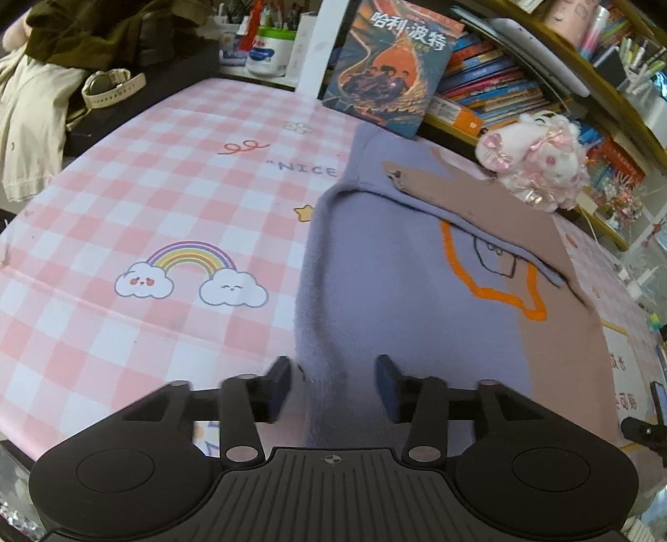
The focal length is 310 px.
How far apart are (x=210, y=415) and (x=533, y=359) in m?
0.255

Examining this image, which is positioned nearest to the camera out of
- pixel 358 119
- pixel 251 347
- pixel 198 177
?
pixel 251 347

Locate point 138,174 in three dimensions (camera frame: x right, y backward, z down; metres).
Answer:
(-0.182, -0.234, -0.105)

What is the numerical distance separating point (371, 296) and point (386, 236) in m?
0.070

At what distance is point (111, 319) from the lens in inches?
5.99

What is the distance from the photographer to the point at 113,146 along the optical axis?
25.0cm

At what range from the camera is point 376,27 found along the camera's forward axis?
358mm

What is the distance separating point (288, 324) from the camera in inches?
7.51

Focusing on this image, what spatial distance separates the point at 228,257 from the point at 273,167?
0.431ft

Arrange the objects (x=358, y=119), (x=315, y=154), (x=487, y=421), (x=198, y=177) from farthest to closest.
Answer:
1. (x=358, y=119)
2. (x=315, y=154)
3. (x=198, y=177)
4. (x=487, y=421)

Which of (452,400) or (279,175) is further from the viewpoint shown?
(279,175)

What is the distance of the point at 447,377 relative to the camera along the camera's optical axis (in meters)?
0.185

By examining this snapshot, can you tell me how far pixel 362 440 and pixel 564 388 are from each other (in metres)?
0.210

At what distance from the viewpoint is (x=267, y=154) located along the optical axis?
306mm

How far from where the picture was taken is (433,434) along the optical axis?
0.215 ft

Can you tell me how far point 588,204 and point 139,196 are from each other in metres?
0.843

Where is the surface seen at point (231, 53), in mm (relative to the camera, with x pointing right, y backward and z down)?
(-215, -489, -487)

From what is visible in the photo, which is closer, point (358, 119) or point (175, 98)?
point (175, 98)

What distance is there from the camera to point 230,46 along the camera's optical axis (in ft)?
1.638

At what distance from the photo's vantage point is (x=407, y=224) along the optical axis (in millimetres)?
285

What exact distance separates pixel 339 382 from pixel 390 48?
1.577ft

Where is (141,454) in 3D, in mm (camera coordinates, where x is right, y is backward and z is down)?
(-42, -51, 36)

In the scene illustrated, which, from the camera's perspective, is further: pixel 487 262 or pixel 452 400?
pixel 487 262
